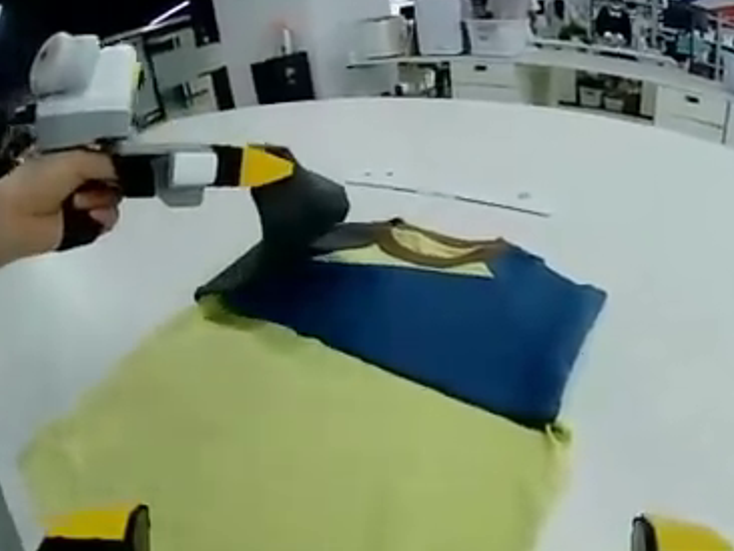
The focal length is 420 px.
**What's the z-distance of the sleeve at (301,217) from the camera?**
about 32.3 centimeters

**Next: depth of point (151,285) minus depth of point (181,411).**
about 17.4 centimeters

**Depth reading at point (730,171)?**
about 54.7 centimeters

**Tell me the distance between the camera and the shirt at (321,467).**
about 23.3 centimeters

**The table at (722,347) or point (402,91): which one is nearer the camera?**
the table at (722,347)

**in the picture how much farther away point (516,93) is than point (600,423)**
about 190.0 centimeters

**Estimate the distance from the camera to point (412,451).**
about 23.4 centimeters

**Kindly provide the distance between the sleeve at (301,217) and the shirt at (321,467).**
about 18.4 centimeters

